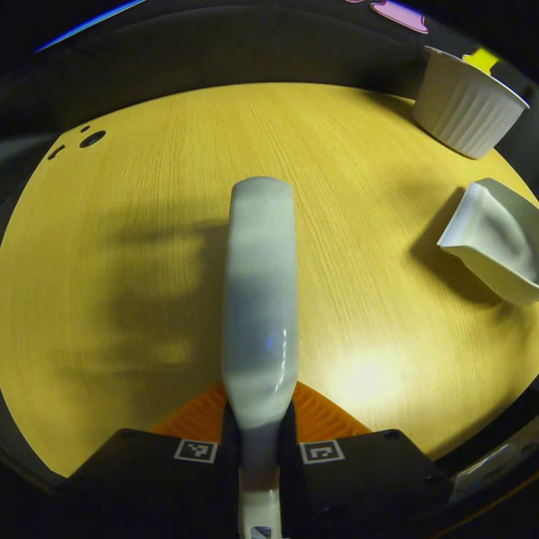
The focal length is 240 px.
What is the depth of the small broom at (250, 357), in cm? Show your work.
Physical span: about 3.5 cm
Edge pixels: (221, 357), (298, 357)
Apparent span = 298 - 221 = 77 px
Distance = focal length * physical span / apparent span = 240 * 3.5 / 77 = 10.9 cm
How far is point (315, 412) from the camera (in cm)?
9.4
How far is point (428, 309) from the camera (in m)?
0.165
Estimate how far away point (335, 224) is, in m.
0.192
